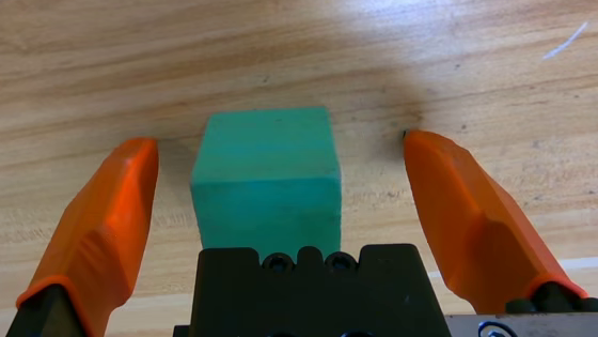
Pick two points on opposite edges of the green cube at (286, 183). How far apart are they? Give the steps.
Physical size ≈ 3.9 cm
Edges: (191, 189), (339, 181)
Apparent size = √((339 - 191)² + (189 - 181)²) = 148 px
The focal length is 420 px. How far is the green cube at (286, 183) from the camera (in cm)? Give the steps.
Depth = focal length · physical size / apparent size = 420 · 3.9 / 148 = 11.1 cm
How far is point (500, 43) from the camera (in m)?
0.129
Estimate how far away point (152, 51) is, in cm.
13.7
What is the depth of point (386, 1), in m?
0.125
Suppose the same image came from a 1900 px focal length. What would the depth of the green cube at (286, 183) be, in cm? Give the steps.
Depth = focal length · physical size / apparent size = 1900 · 3.9 / 148 = 50.1 cm
